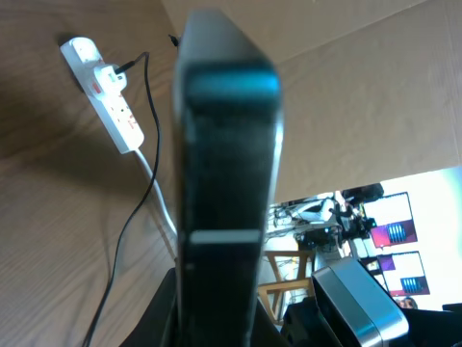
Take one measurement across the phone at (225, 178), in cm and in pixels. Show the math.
True span ~ 1.6 cm
Edges: (178, 178), (275, 178)
Span in the image = 275 - 178 = 97 px
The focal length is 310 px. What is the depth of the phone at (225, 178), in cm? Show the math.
Distance = focal length * true span / span in the image = 310 * 1.6 / 97 = 5.1 cm
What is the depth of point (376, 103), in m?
0.784
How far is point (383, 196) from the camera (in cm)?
271.0
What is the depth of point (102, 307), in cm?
46.0
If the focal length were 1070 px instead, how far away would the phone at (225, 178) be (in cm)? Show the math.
Distance = focal length * true span / span in the image = 1070 * 1.6 / 97 = 17.6 cm
